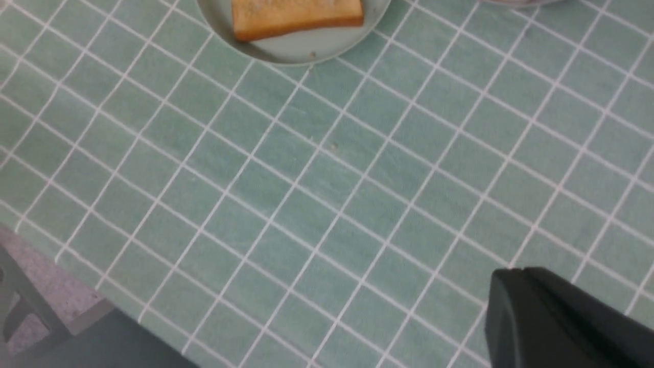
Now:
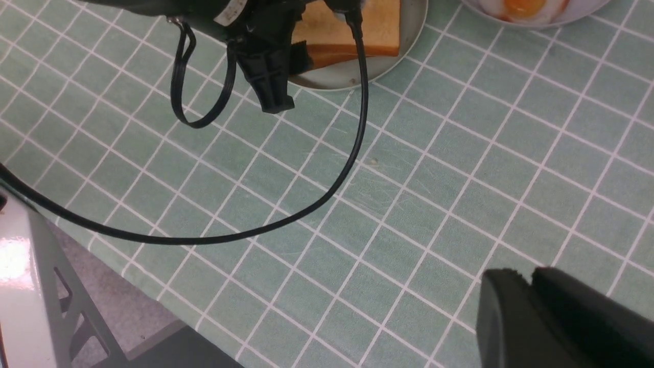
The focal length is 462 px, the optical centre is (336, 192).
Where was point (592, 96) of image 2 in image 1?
[566, 85]
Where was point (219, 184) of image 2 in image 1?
[161, 164]
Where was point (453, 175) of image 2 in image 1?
[417, 164]
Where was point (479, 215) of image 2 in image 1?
[442, 208]
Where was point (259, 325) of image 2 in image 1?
[207, 319]
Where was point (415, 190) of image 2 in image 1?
[376, 179]
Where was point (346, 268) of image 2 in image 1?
[301, 259]
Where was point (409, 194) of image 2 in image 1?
[369, 183]
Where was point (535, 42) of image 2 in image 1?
[512, 21]
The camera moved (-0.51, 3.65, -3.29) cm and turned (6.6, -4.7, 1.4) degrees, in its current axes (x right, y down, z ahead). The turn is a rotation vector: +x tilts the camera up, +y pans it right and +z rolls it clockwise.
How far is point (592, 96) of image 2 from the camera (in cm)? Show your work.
Same point in image 1: (566, 85)
Lens distortion: small
With the camera's turn undone = (566, 85) rotated by (-6.6, 4.7, -1.4) degrees = (608, 130)
Disparity in y = 130 - 96 = 34 px
Pixels from centre = 130 - 192 = -62 px
Depth = (focal length · move down - pixels from centre · move ahead) / disparity = (462 · 3.65 - (-62) · (-3.29)) / 34 = (1686.3 - 203.98) / 34 = 1482.32 / 34 = 43.6 cm
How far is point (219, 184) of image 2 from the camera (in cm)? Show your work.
Same point in image 1: (161, 164)
Lens distortion: small
With the camera's turn undone = (161, 164) rotated by (-6.6, 4.7, -1.4) degrees = (203, 221)
Disparity in y = 221 - 184 = 37 px
Pixels from centre = 221 - 192 = 29 px
Depth = (focal length · move down - pixels from centre · move ahead) / disparity = (462 · 3.65 - 29 · (-3.29)) / 37 = (1686.3 - (-95.41)) / 37 = 1781.71 / 37 = 48.2 cm
